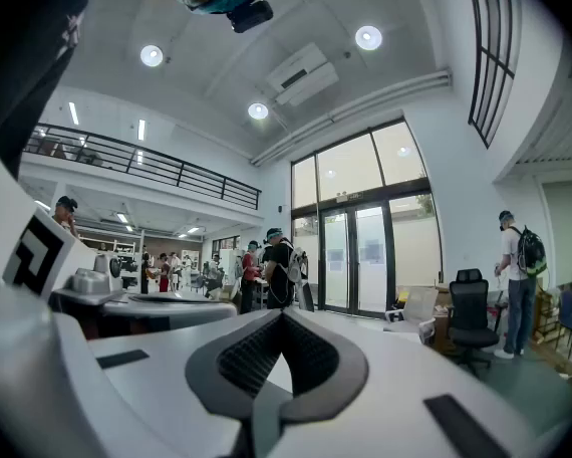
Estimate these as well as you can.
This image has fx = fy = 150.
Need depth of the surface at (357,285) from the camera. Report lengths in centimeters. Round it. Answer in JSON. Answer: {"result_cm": 299}
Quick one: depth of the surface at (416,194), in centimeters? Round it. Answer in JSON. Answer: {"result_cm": 251}
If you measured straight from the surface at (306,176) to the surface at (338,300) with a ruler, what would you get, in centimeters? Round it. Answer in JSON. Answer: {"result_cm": 364}
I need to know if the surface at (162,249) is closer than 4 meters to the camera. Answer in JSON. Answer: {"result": false}
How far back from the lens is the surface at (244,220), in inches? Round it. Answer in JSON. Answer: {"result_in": 179}
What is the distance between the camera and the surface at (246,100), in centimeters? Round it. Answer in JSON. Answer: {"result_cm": 356}
